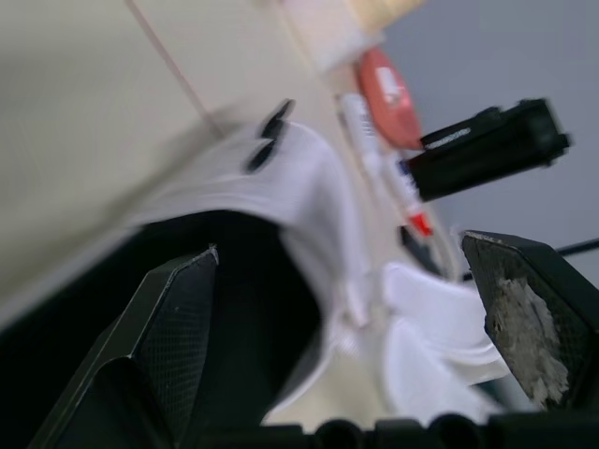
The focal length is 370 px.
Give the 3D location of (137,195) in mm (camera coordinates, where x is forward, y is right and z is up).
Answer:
(138, -62, 12)

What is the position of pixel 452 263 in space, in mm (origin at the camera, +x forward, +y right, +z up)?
(540, 222, -54)

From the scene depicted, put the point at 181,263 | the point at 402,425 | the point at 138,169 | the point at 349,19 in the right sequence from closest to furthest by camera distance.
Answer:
the point at 402,425, the point at 181,263, the point at 138,169, the point at 349,19

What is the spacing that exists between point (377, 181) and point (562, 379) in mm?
341

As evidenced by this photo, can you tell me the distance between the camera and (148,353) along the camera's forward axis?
6.3 centimetres

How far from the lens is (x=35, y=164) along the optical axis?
11.1 centimetres

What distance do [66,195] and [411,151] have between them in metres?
0.427

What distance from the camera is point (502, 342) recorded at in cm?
8.2

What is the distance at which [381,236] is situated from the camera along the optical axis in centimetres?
36.2

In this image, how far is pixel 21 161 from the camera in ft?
0.354

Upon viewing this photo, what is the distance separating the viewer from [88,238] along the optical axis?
11.7 cm

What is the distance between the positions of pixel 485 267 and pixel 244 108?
6.97 inches

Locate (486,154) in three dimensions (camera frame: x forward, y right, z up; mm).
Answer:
(414, 209, 82)

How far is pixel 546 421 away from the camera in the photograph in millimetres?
48

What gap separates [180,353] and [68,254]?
0.061 meters

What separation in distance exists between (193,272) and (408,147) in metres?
0.429

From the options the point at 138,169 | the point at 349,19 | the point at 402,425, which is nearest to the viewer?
the point at 402,425

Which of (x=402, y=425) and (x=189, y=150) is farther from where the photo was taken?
(x=189, y=150)

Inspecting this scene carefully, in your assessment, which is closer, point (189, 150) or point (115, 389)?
point (115, 389)

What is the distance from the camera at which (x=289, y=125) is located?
0.180 metres

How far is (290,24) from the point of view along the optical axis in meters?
0.334

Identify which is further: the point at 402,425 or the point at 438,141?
the point at 438,141

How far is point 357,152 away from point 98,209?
11.09 inches
